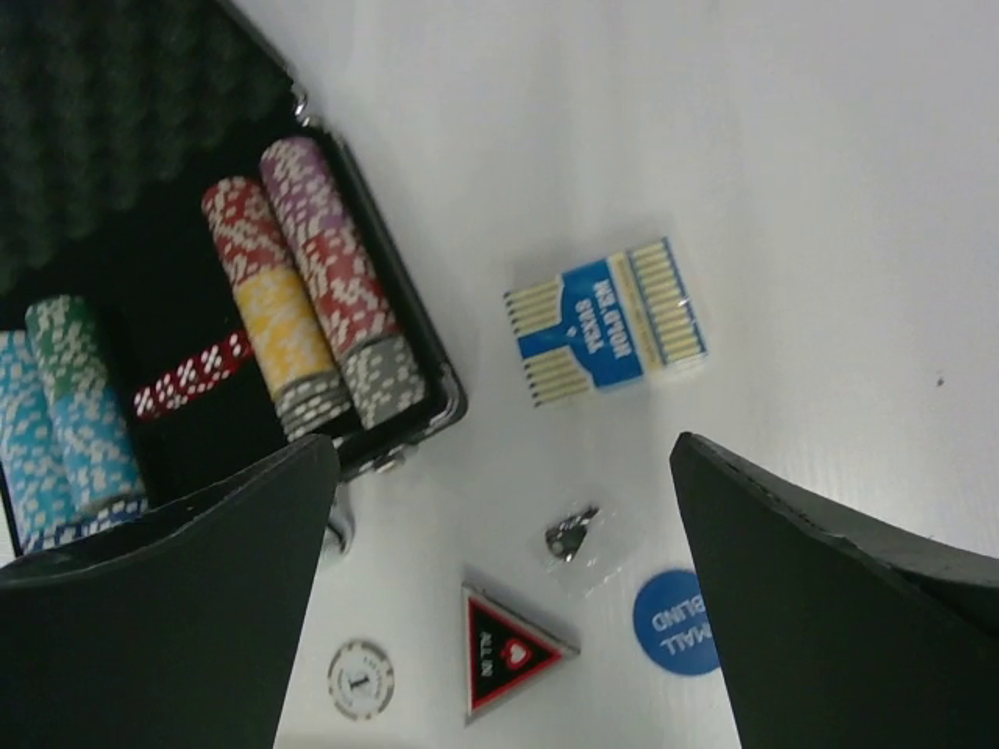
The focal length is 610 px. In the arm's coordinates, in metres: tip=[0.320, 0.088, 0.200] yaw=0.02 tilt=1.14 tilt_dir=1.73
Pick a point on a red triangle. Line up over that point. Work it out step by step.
Red triangle: at (511, 651)
Going straight down, the gripper lands at: (604, 485)
Gap right in the image ≈ -0.051 m
Gap up in the image ≈ -0.083 m
Image right, in the arm's axes = (cos(yaw), sin(yaw)) = (cos(0.02), sin(0.02)) = (1.000, 0.020)
Image up, in the arm's axes = (-sin(yaw), cos(yaw)) = (-0.020, 1.000)
Move = gap right · image right + gap up · image up = -0.051 · (1.000, 0.020) + (-0.083) · (-0.020, 1.000) = (-0.049, -0.084) m
Target = tip + move = (0.320, 0.088) + (-0.049, -0.084) = (0.271, 0.004) m
Length of the move = √((-0.049)² + (-0.084)²) = 0.097 m
Lined up to begin with (within 0.02 m)? 0.097 ≥ 0.02, so no
